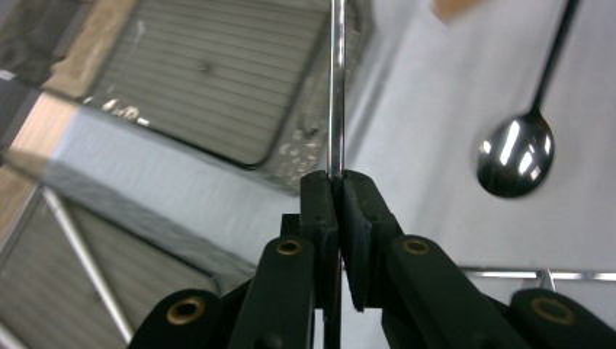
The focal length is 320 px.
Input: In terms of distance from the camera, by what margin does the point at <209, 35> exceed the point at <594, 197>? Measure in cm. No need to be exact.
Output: 11
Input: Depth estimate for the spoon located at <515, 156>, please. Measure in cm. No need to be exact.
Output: 18
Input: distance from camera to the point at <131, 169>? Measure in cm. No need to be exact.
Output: 27
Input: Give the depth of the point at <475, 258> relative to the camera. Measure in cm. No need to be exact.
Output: 18
